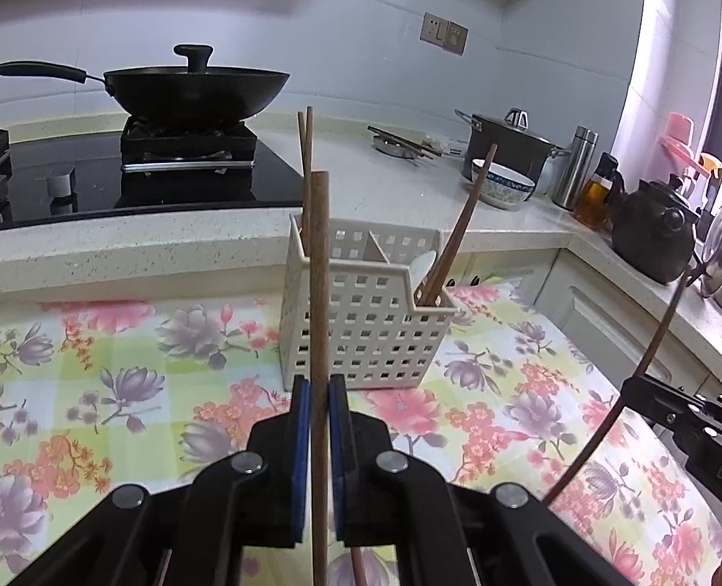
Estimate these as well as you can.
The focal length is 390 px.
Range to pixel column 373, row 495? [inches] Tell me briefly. Estimated at 2.9 in.
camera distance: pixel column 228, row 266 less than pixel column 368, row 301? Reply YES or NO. NO.
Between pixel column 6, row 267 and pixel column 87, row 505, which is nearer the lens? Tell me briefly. Pixel column 87, row 505 is in front.
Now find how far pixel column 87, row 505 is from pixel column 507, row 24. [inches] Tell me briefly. Best guess: 58.6 in.
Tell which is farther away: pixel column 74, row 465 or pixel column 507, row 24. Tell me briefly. The more distant is pixel column 507, row 24.
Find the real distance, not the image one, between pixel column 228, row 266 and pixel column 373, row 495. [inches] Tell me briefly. ~14.0 in
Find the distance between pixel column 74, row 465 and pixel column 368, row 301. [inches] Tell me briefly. 10.9 in or so.
